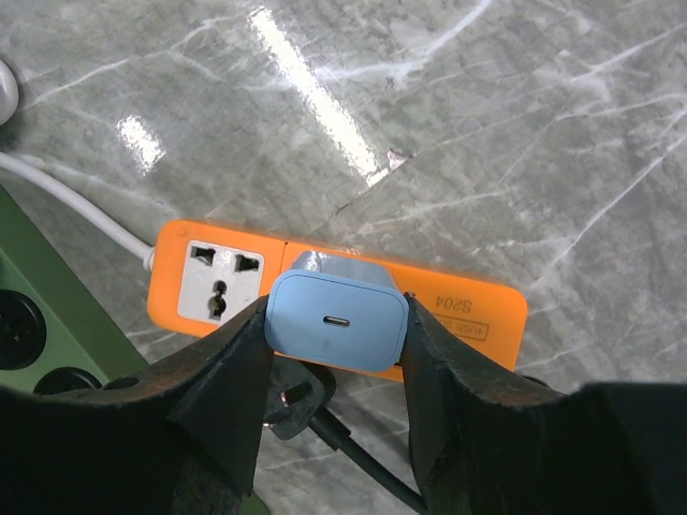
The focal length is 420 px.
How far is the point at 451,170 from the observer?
0.199m

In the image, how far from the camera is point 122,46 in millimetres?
205

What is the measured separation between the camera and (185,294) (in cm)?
18.1

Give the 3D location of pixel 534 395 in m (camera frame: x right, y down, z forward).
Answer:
(0.029, 0.022, 0.066)

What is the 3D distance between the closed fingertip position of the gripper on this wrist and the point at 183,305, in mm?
74

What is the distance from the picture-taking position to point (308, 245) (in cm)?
18.0

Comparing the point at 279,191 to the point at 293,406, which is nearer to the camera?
the point at 293,406

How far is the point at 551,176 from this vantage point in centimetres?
19.6

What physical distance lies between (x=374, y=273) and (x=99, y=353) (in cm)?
13.9

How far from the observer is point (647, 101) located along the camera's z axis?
0.190m

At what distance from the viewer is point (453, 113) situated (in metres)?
0.197

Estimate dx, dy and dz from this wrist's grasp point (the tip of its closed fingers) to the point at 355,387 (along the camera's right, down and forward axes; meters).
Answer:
(0.008, 0.048, 0.061)

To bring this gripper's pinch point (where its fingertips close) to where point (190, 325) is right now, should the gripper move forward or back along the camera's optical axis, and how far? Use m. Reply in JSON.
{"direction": "forward", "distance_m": 0.033}

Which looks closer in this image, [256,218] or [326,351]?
[326,351]

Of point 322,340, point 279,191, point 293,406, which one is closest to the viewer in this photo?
point 322,340

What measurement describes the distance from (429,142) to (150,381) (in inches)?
6.36

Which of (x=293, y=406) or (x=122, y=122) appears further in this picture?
(x=122, y=122)

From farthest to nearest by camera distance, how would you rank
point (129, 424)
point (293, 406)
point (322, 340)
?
point (293, 406), point (322, 340), point (129, 424)

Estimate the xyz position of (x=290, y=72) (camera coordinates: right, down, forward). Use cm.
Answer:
(-2.9, -8.7, 20.1)

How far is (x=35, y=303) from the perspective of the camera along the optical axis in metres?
0.188

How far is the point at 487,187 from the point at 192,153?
144mm

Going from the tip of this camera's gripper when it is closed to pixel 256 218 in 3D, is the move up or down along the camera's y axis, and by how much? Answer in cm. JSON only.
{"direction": "up", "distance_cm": 3.6}

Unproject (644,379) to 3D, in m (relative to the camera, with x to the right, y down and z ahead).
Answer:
(0.141, 0.060, 0.201)

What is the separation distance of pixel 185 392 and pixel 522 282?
0.169 m

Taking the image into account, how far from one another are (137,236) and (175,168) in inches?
1.55

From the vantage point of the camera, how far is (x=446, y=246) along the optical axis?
202 mm

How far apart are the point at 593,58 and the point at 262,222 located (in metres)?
0.172
